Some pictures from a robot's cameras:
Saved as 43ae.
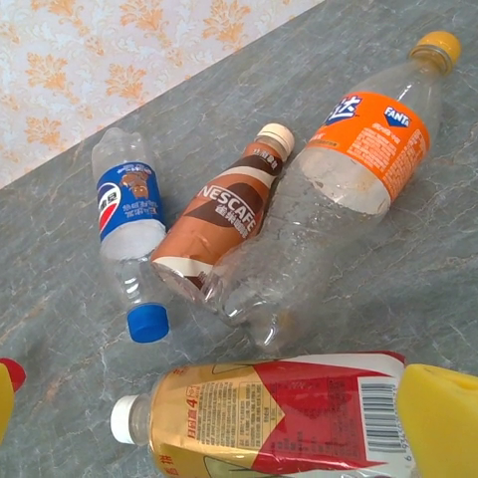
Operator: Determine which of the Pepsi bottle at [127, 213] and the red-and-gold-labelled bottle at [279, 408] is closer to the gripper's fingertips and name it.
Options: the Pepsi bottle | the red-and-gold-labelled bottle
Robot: the red-and-gold-labelled bottle
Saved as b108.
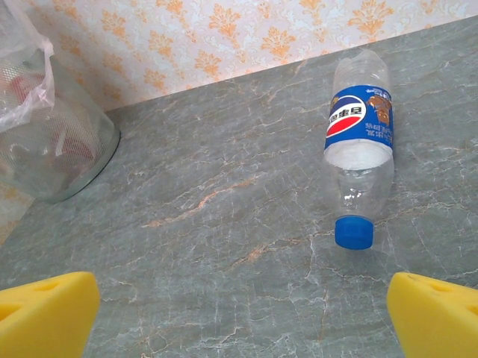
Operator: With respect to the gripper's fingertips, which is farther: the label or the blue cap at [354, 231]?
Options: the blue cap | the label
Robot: the label
